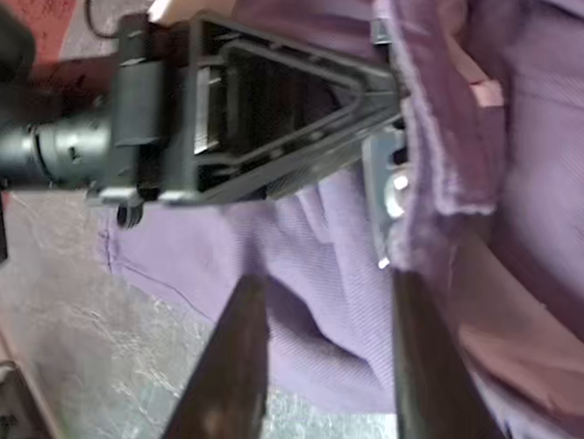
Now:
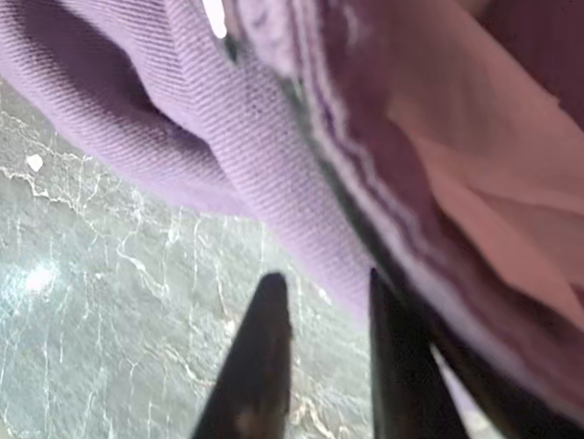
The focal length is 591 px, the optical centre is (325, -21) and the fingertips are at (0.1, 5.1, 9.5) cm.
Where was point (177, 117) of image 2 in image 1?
[337, 338]
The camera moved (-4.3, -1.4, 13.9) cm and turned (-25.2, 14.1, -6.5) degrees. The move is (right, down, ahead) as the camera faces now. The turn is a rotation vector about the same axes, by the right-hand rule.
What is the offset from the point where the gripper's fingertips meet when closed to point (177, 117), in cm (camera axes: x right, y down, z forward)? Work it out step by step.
Same point in image 1: (337, 338)
Lens distortion: small, but non-square pixels can throw off triangulation
Depth by eye ~ 14.7 cm
Right of the camera ~ -3.7 cm
Down from the camera ~ 3.2 cm
Offset = (right, down, depth) - fingertips = (-3.7, 3.2, 14.7) - (0.1, 5.1, 9.5) = (-3.8, -1.9, 5.2) cm
Between the fingers? no
